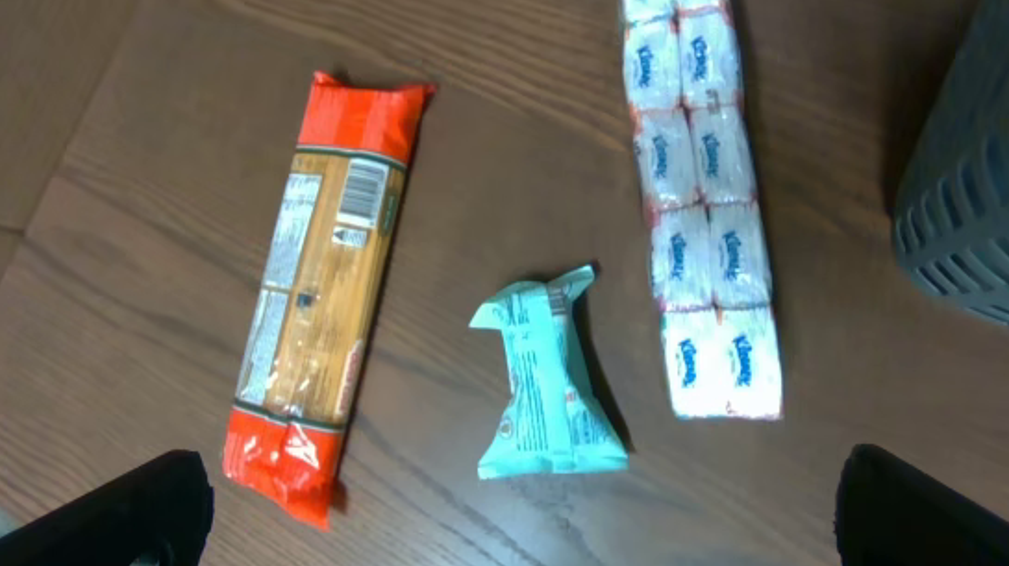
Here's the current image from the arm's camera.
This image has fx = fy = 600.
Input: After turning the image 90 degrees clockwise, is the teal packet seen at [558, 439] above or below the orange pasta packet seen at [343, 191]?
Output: Below
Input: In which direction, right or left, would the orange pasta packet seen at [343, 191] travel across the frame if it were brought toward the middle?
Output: Right
